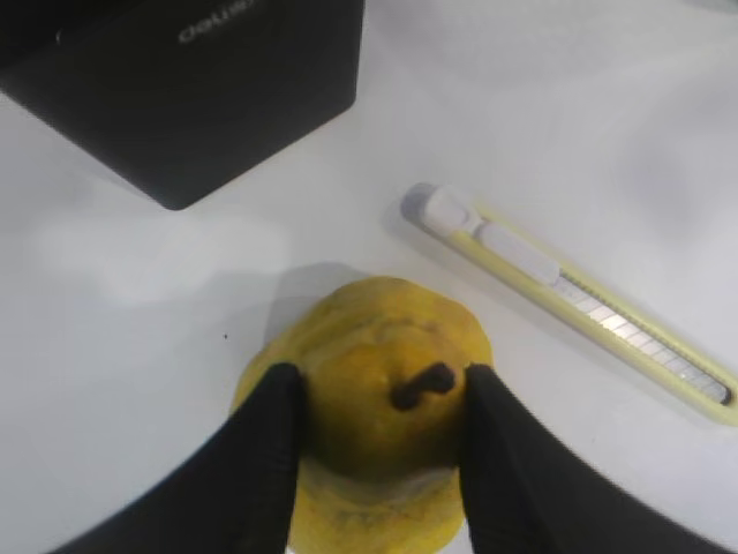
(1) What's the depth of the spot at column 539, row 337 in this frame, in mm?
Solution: 195
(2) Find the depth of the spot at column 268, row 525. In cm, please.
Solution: 8.9
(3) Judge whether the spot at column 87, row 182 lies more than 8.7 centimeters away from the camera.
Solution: yes
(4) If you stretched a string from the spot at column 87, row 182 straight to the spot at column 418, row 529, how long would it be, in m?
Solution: 0.143
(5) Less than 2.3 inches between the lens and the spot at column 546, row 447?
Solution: no
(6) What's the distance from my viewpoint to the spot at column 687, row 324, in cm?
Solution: 19.9
